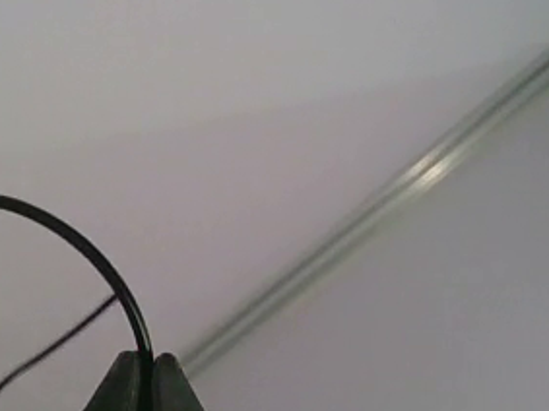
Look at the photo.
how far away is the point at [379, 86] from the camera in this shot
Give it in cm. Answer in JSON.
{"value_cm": 86.2}
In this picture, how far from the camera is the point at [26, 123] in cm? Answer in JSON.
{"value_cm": 61.5}
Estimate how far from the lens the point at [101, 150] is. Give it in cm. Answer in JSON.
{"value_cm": 68.6}
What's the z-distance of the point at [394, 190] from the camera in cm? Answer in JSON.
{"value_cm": 102.5}
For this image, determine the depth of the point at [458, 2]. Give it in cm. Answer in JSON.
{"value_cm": 83.9}
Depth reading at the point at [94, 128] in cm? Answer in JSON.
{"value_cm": 66.2}
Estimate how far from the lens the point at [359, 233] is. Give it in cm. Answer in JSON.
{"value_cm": 103.3}
